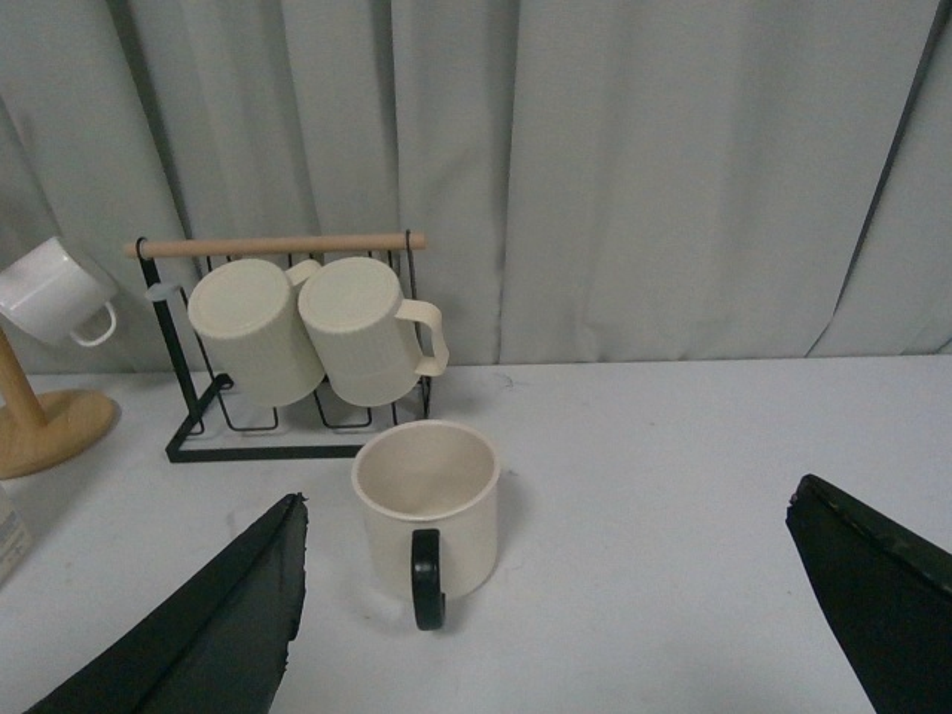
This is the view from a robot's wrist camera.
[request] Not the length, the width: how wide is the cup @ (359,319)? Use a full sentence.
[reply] The span of the cup @ (359,319) from edge to edge is 8.8 cm.
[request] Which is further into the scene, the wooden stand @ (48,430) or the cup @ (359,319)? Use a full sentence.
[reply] Comparing the wooden stand @ (48,430) with the cup @ (359,319), the object at greater depth is the wooden stand.
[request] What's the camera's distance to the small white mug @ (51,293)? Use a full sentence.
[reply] From where the picture was taken, the small white mug @ (51,293) is about 47.4 cm away.
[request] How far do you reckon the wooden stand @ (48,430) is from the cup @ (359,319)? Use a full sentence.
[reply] The vector from the wooden stand @ (48,430) to the cup @ (359,319) has a length of 34.6 cm.
